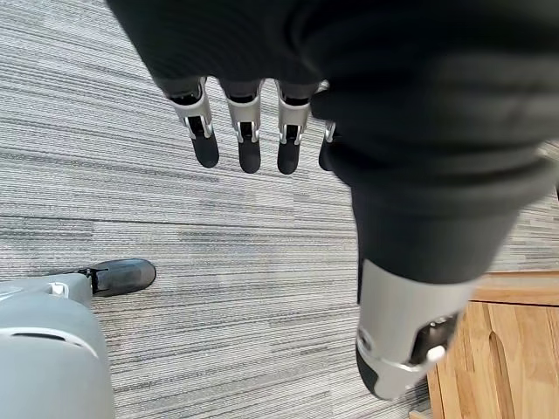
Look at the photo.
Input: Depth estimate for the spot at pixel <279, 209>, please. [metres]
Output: 0.694 m
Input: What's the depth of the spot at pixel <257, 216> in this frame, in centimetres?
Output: 66.5 cm
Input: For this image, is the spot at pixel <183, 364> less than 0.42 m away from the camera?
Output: no
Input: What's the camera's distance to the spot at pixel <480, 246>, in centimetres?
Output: 6.1 cm
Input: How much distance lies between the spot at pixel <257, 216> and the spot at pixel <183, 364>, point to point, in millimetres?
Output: 352 mm
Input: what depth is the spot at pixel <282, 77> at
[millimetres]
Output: 74 mm
